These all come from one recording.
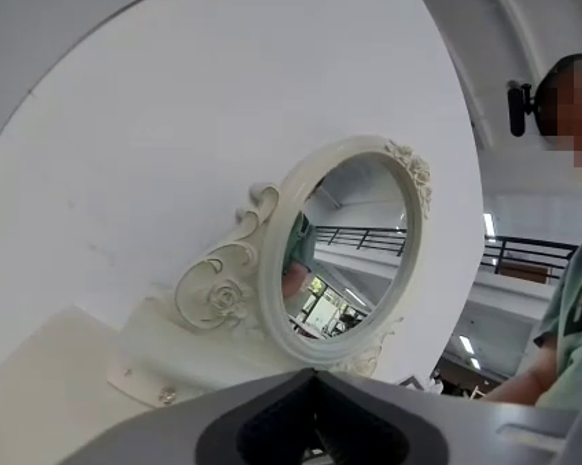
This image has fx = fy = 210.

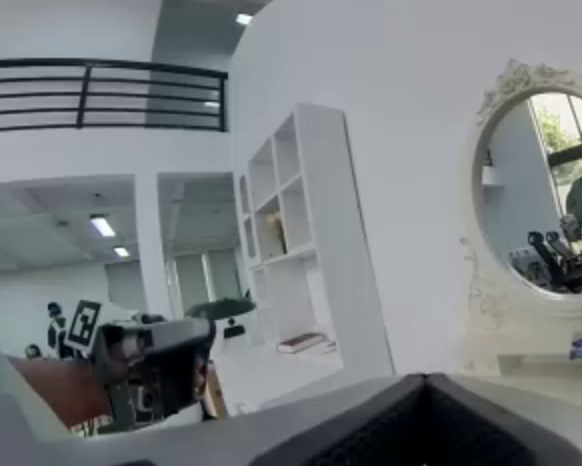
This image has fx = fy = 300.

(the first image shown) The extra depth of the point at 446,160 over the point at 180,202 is 420 mm.
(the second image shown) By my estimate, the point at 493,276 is 731 mm from the camera.
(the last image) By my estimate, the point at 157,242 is 2946 mm from the camera.
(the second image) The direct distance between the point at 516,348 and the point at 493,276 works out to 230 mm.
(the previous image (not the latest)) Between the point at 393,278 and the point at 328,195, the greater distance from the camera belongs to the point at 393,278.
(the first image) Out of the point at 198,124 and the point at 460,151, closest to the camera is the point at 198,124.
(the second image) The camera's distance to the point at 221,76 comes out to 3607 mm.
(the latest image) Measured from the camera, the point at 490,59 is 689 mm away.
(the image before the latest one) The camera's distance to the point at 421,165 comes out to 594 mm.
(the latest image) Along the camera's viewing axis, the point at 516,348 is 587 mm out.
